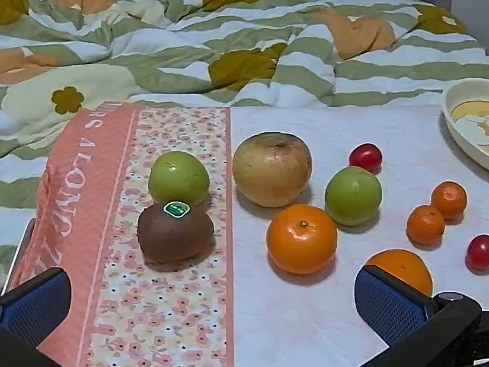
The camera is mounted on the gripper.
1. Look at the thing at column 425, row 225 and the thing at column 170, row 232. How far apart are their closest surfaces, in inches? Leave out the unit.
6.9
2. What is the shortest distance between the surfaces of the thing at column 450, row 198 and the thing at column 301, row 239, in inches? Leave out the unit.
4.8
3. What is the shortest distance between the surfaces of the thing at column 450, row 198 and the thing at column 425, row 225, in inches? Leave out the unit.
0.8
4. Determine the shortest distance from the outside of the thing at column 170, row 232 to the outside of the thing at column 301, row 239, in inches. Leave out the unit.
1.8
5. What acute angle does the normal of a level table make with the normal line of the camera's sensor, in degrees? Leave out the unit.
46
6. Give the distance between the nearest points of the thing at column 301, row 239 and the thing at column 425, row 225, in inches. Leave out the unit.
3.2
